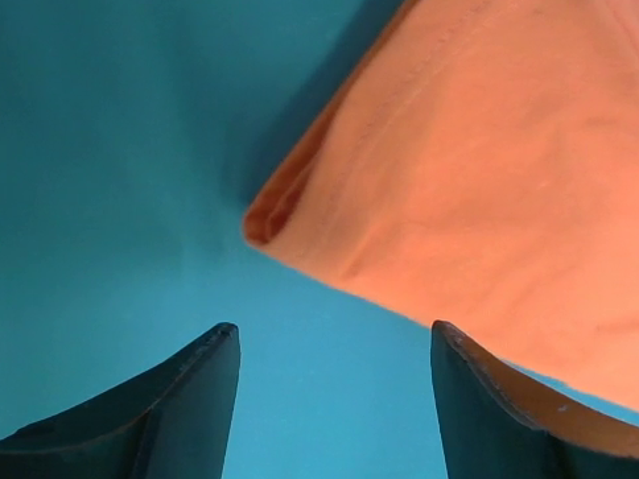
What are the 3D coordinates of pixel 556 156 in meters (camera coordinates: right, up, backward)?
(0.082, 0.029, -0.179)

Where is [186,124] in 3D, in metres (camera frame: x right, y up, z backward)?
(-0.036, 0.031, -0.141)

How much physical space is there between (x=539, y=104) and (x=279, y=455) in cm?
18.4

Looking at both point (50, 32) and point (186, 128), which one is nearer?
point (50, 32)

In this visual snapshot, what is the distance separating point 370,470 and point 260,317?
135 mm

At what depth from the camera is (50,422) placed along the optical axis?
0.255ft

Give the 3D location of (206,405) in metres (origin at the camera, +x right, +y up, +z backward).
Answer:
(-0.025, -0.037, -0.112)

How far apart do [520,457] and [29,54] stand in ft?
0.429

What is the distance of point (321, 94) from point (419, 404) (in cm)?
16.4

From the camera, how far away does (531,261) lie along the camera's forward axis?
8.11 inches

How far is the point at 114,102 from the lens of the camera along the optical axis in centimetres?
13.2

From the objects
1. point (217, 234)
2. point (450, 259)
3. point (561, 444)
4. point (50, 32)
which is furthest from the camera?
point (450, 259)

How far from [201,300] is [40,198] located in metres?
0.058

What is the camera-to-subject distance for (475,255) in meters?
0.194

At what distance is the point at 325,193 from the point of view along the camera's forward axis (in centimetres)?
15.8

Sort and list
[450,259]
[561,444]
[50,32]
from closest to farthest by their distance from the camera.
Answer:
1. [561,444]
2. [50,32]
3. [450,259]

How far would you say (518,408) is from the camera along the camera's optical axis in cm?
8.3

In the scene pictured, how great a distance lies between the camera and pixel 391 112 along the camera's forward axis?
15.2cm

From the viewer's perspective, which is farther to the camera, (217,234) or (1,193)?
(217,234)

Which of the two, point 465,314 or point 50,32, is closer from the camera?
point 50,32

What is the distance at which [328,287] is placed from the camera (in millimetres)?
187

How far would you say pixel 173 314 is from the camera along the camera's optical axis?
173mm
